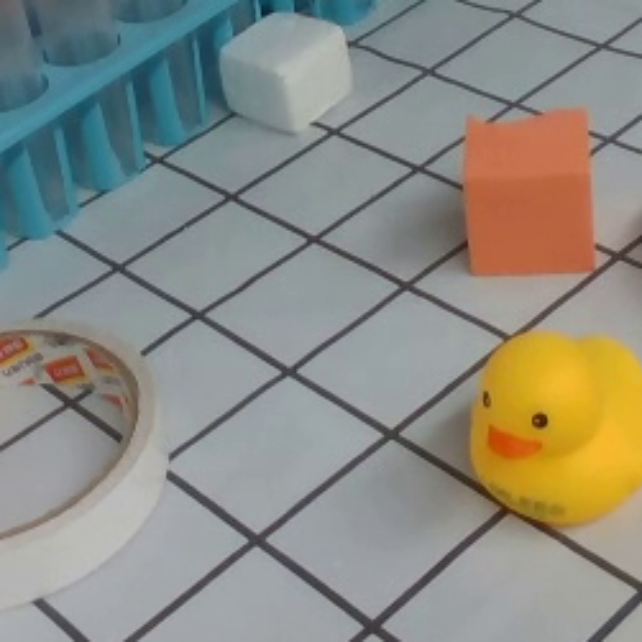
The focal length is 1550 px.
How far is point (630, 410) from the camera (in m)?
0.388
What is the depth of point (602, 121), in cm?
55.0
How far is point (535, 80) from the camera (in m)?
0.580
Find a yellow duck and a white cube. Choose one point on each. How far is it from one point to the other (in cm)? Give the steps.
Yellow duck: pixel (566, 410), depth ≈ 37.6 cm
White cube: pixel (287, 67), depth ≈ 54.5 cm
Offset across the image ≈ 11.2 cm
Depth offset = 54.5 - 37.6 = 16.9 cm
Total distance = √(offset across the image² + depth offset²) = √(11.2² + 16.9²) = 20.3 cm
